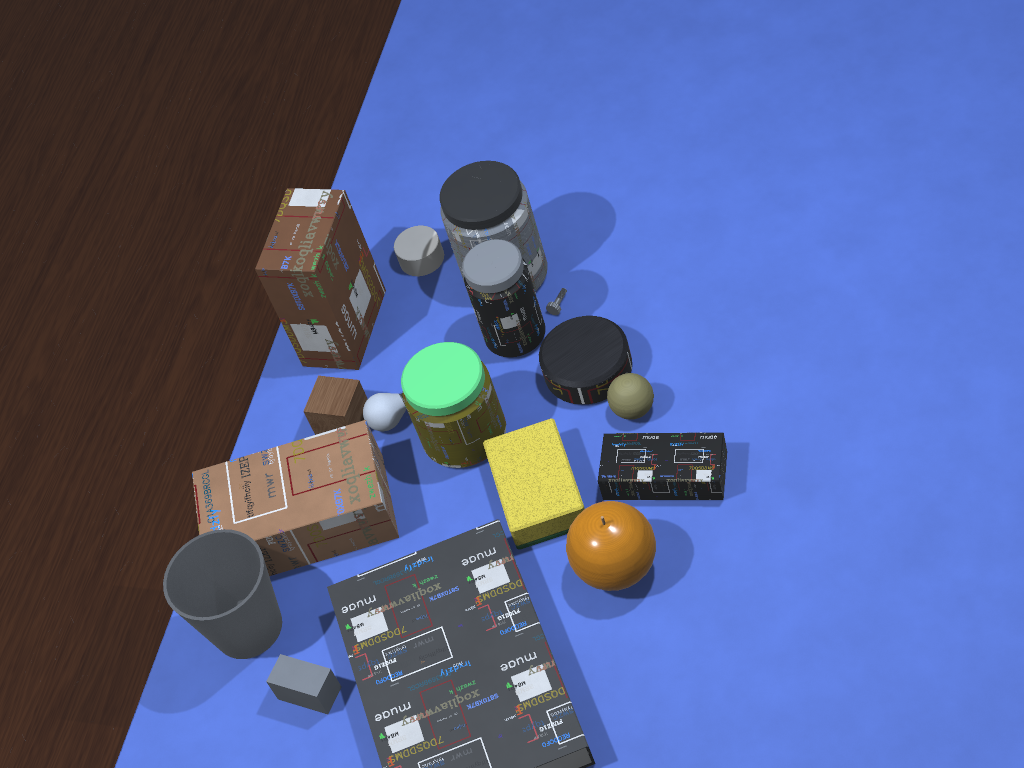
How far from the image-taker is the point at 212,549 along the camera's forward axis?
1548mm

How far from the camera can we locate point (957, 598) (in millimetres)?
1456

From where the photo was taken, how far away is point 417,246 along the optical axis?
1786 millimetres

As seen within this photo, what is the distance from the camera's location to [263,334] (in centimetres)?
280.1

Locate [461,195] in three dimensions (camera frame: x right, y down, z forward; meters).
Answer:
(-0.048, -0.179, 1.673)

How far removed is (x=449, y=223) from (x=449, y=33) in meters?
0.42

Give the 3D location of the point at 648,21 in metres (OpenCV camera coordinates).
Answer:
(0.151, -0.401, 1.955)

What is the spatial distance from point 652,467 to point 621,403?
77 mm

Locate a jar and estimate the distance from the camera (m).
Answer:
(503, 298), 1.631 m

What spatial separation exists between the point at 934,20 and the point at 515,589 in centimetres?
79.7

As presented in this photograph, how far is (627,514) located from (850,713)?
0.802ft

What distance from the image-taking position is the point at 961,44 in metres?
1.83

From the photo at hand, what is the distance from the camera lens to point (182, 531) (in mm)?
2599

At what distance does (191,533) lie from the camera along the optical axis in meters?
2.59

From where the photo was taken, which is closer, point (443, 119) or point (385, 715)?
point (385, 715)

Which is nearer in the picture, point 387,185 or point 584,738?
point 584,738

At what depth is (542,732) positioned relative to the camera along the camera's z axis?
1423 mm

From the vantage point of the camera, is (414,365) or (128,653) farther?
(128,653)
